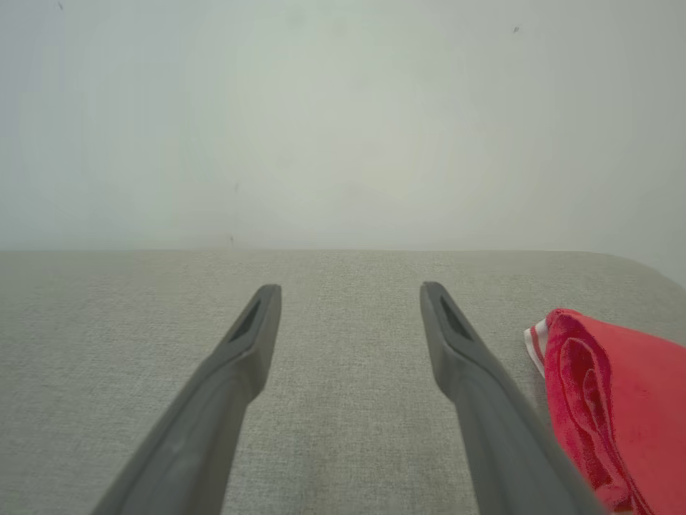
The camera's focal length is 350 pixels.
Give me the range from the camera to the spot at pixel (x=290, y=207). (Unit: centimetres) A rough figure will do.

Roughly 53 centimetres.

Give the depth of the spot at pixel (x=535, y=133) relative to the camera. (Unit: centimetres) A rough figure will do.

About 44 centimetres.

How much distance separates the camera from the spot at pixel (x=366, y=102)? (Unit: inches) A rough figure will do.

Depth: 17 inches.

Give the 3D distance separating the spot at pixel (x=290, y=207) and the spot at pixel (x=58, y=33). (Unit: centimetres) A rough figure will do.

The distance is about 35 centimetres.

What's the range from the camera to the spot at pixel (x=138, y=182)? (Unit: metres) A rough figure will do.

The camera is 0.52 metres from the spot at pixel (x=138, y=182).

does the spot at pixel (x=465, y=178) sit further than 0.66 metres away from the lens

No

